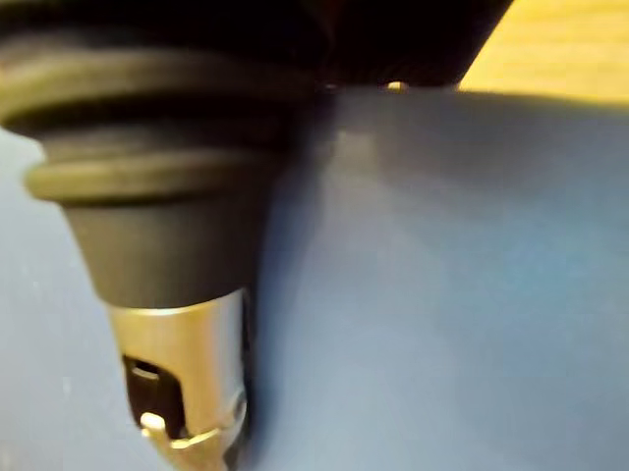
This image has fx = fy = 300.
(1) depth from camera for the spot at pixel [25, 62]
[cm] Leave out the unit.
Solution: 7.5
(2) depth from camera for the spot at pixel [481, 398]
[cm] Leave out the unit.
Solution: 12.7
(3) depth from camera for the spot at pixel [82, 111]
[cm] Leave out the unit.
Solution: 7.4
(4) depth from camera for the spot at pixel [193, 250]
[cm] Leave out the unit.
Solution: 7.1
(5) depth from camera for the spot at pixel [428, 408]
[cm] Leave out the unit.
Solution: 13.4
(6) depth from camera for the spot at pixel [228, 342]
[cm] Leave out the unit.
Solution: 8.0
